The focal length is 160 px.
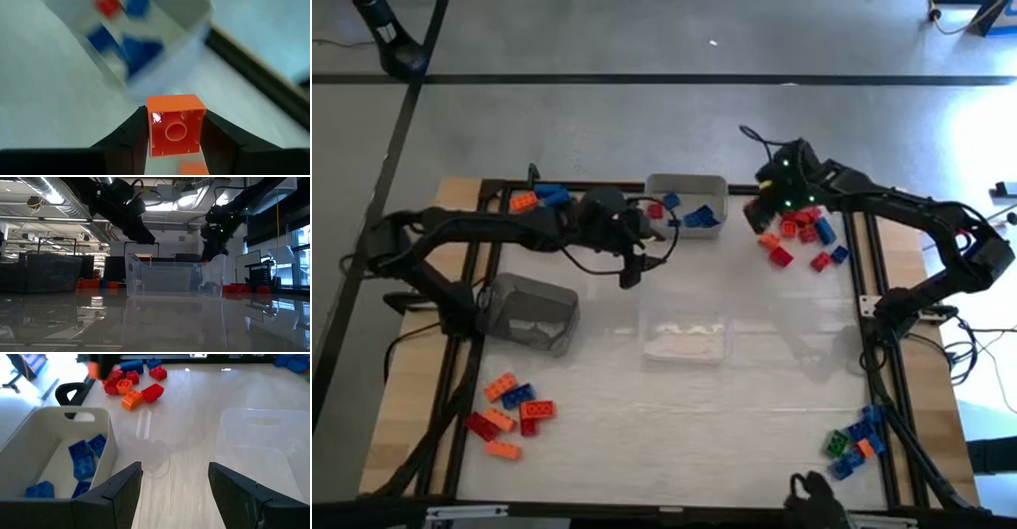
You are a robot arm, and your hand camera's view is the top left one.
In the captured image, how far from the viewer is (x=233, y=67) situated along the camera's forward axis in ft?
0.717

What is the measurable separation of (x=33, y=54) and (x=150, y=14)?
0.735 feet

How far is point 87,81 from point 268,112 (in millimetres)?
253

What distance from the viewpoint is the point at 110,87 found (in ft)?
0.808

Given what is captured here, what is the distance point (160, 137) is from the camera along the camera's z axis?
0.296 feet

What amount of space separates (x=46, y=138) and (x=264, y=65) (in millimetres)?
316

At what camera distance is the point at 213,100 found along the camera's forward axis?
8.35 inches

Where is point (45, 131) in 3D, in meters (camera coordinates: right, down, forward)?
(-0.166, 0.067, 0.246)

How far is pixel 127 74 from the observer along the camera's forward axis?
0.770 ft

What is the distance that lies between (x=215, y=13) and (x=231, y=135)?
230 millimetres

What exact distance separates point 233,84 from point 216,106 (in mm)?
37

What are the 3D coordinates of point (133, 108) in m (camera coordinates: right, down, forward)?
(-0.030, 0.029, 0.230)

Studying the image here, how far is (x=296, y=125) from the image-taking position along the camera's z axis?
0.186 meters

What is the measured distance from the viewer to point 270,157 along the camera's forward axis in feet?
0.145

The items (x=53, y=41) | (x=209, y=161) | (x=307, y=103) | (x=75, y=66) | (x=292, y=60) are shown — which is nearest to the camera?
(x=209, y=161)

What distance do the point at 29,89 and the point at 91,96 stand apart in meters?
0.121

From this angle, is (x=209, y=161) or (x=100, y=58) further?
(x=100, y=58)

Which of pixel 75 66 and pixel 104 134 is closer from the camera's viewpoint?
pixel 104 134

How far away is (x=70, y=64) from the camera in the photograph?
273 millimetres

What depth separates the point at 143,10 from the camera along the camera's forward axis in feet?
0.824

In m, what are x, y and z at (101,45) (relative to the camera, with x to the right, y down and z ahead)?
(-0.078, -0.062, 0.240)

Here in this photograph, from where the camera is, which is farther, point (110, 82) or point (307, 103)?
point (110, 82)

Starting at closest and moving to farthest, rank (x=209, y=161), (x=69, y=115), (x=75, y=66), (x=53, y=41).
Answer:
1. (x=209, y=161)
2. (x=69, y=115)
3. (x=75, y=66)
4. (x=53, y=41)
